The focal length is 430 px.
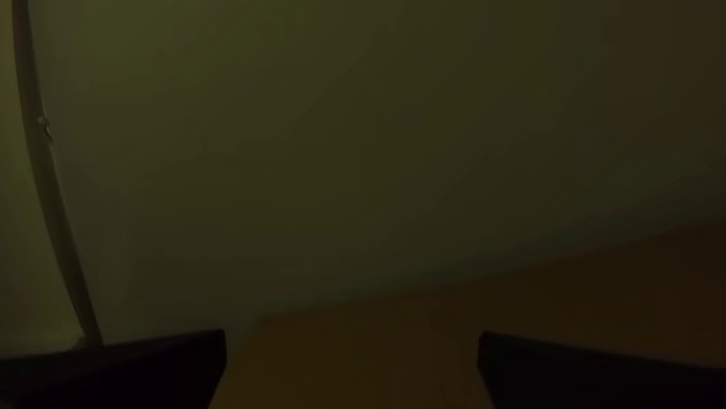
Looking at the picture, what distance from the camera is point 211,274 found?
0.618 metres

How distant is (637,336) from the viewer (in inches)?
12.25

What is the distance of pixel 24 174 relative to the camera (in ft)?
1.896

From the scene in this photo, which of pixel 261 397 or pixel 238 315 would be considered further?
pixel 238 315

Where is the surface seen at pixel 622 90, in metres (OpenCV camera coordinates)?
(0.374, -0.171, 0.527)

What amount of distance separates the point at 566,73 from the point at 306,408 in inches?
20.56

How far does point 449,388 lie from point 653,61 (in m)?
0.552

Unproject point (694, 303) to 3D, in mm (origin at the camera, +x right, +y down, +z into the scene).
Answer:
(325, 91, 320)

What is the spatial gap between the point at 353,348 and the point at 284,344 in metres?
0.102

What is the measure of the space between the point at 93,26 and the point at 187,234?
0.362 meters

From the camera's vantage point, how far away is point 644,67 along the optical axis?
0.517 m

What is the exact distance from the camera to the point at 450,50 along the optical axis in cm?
53.0

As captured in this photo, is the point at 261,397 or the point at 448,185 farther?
the point at 448,185

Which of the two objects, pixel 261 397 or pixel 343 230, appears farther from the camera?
pixel 343 230

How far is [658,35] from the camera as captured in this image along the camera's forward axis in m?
0.504

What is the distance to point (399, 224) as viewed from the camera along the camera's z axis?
1.919ft

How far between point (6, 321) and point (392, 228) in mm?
842

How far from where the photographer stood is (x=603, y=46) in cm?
51.5

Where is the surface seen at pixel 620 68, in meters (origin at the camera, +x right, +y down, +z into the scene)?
(0.372, -0.202, 0.520)

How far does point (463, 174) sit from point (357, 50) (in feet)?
0.705

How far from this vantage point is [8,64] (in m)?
0.525
